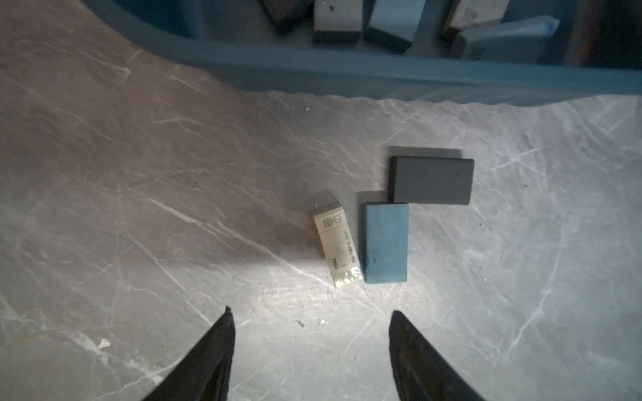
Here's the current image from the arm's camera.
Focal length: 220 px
<question>6 centimeters of clearance, enough for the blue eraser at 384,216?</question>
<answer>yes</answer>
<question>3 centimeters of clearance, enough for the pale eraser at 331,220?</question>
<answer>yes</answer>
<question>Tell me the actual length of the blue eraser at 384,216. [cm]</question>
<answer>4.3 centimeters</answer>
